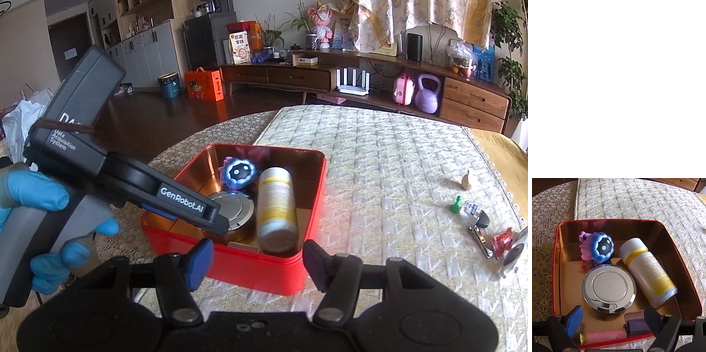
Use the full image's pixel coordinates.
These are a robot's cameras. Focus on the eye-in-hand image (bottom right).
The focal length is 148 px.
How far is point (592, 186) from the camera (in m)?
0.382
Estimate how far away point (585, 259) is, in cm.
21.8
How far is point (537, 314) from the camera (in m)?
0.194
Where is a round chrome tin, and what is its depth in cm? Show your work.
Position in the image: (609, 290)
Edges: (582, 283), (636, 294)
Apparent size = √((636 - 582)² + (294 - 283)²) = 55 px
Real size ≈ 7.4 cm
Distance = focal length · real size / apparent size = 148 · 7.4 / 55 = 19.9 cm
